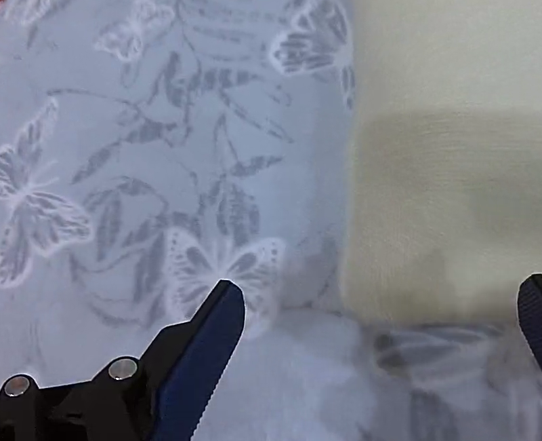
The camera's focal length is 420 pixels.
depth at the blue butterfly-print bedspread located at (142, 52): 11.4 in
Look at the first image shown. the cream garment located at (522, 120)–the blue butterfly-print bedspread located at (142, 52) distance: 10.4 in
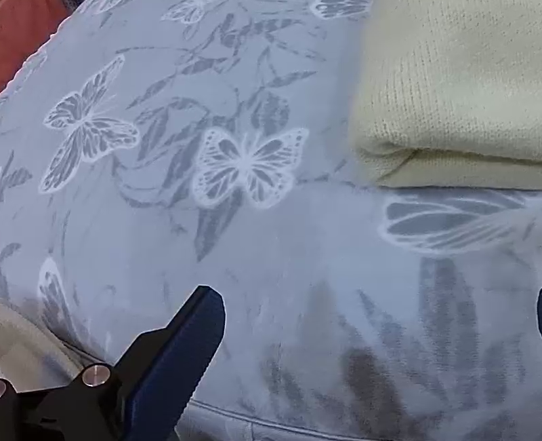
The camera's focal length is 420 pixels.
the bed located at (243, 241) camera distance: 8.0 in
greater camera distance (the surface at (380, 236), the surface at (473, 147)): The surface at (380, 236)
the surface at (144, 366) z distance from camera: 3.3 in
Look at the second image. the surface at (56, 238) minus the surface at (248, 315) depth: 2.6 in
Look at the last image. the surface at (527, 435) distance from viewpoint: 5.0 in
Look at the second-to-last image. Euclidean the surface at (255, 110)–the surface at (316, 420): 7.0 in
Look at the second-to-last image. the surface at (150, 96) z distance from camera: 10.7 in
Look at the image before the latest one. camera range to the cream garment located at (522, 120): 5.6 in
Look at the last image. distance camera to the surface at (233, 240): 8.1 in
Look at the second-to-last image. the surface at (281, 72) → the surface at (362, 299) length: 6.4 in
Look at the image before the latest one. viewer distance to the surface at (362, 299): 6.2 in
